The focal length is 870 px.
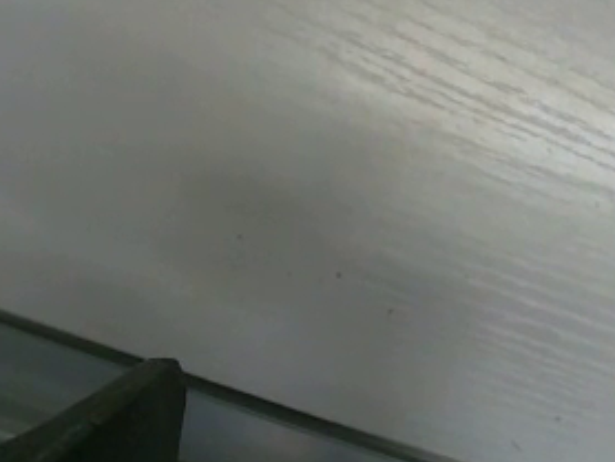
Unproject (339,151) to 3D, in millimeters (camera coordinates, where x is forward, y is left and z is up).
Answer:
(224, -9, 20)

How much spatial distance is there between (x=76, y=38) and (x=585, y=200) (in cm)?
13.5

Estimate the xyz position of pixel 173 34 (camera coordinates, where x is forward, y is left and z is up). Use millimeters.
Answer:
(222, 32, 49)

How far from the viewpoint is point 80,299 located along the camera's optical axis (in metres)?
0.232

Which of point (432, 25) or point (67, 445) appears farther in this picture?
point (432, 25)

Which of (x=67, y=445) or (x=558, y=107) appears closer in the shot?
(x=67, y=445)

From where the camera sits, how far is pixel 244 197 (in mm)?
226

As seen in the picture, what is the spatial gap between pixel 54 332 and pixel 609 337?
14.6 cm

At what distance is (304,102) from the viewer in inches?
8.76

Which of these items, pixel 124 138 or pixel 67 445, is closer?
pixel 67 445

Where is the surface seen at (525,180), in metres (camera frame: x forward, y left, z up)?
(0.222, -0.057, 0.013)

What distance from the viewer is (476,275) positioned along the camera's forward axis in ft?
0.741

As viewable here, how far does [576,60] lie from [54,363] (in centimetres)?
15.6

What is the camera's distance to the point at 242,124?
0.734ft

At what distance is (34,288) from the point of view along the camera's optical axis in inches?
9.15

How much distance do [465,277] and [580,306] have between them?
0.106ft

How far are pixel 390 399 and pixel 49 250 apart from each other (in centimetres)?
9.6

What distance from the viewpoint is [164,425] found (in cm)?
14.0

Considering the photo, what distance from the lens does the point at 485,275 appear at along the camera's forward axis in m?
0.226

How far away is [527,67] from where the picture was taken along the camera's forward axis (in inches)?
8.58
